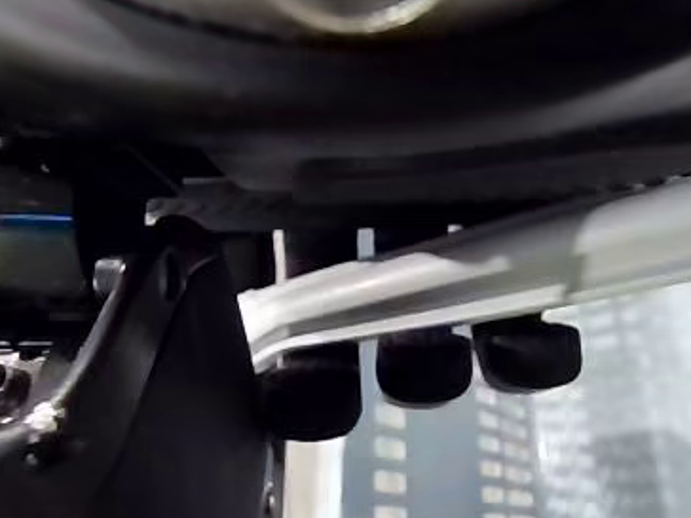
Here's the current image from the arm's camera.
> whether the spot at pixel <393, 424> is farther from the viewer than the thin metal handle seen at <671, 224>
yep
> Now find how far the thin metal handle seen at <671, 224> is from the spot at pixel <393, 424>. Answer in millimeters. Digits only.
158
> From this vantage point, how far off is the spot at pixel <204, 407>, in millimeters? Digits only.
69
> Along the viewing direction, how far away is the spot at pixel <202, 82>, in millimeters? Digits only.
48
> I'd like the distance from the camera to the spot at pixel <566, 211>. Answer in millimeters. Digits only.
76
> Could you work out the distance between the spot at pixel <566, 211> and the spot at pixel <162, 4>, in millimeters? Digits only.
54
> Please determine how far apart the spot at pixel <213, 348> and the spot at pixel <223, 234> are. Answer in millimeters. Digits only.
25
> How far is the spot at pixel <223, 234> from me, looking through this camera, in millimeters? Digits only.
91
